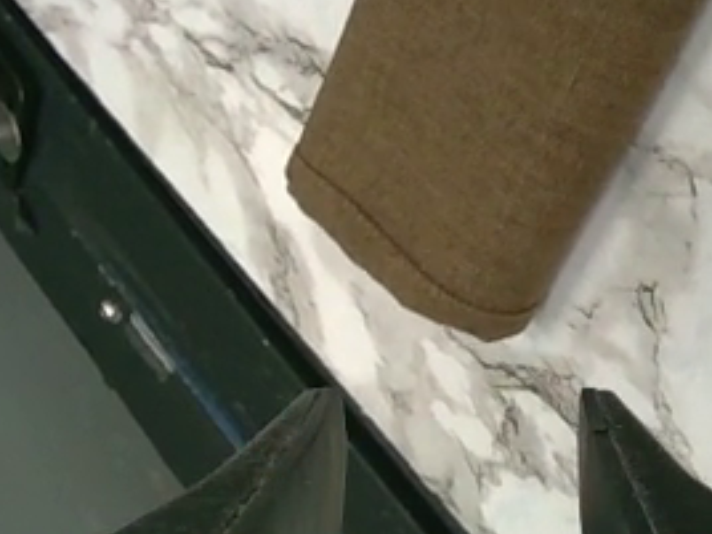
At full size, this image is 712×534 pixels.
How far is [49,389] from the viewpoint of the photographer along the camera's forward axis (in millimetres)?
592

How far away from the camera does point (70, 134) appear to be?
0.485 metres

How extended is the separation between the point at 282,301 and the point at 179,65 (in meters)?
0.095

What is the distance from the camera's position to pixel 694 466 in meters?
0.262

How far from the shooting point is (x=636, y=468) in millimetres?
107

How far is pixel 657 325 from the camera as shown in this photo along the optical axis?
25.7 cm

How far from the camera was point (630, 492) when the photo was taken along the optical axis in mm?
101

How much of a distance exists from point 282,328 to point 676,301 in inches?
7.23

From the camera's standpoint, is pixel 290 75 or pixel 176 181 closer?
pixel 290 75

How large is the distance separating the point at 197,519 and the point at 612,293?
18.6cm

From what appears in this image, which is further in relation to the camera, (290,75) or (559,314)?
(290,75)

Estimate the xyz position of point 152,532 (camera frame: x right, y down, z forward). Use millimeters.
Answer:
(-18, 24, 98)

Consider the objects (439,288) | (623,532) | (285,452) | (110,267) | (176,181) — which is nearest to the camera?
(623,532)

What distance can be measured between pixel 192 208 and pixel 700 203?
0.246 metres

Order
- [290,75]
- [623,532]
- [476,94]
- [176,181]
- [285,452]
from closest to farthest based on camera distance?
1. [623,532]
2. [285,452]
3. [476,94]
4. [290,75]
5. [176,181]

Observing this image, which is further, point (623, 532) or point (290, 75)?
point (290, 75)

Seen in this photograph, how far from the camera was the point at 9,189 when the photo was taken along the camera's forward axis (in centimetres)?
54.1

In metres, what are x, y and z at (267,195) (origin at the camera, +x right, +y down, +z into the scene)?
(-0.030, -0.025, 0.378)

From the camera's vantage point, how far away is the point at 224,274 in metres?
0.426

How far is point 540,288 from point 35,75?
312 millimetres

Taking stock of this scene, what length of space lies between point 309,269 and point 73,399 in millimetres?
247

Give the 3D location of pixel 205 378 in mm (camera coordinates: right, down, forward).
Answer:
(-63, 48, 458)

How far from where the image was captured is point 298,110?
349 mm
